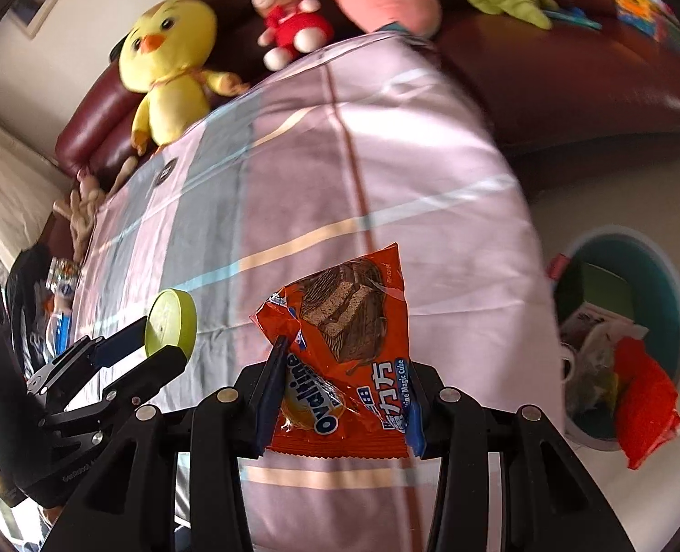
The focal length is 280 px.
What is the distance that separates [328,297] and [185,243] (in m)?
0.33

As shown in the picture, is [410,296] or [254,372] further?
[410,296]

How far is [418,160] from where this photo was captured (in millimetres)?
245

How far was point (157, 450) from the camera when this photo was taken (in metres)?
0.05

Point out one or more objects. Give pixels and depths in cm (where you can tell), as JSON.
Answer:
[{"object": "teal trash bin", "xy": [655, 280]}, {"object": "green lid", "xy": [170, 324], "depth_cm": 13.8}, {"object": "orange Ovaltine snack wrapper", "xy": [344, 344], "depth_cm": 9.4}]

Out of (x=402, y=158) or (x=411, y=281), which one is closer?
(x=411, y=281)

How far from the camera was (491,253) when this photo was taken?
0.613ft

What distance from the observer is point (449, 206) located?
0.709 feet

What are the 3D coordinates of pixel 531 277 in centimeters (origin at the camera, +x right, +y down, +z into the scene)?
(13.6, 0.2, 16.7)

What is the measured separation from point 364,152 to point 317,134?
0.09m

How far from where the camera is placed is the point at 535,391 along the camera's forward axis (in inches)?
5.60

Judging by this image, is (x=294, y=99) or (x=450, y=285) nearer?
(x=450, y=285)

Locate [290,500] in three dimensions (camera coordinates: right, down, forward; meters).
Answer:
(-0.040, 0.184, 0.174)

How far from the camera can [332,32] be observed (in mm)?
527

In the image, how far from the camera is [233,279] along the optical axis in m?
0.28

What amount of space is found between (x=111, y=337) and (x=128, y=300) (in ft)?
1.02

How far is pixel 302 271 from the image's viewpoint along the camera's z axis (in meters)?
0.25

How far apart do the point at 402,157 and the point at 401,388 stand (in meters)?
0.23
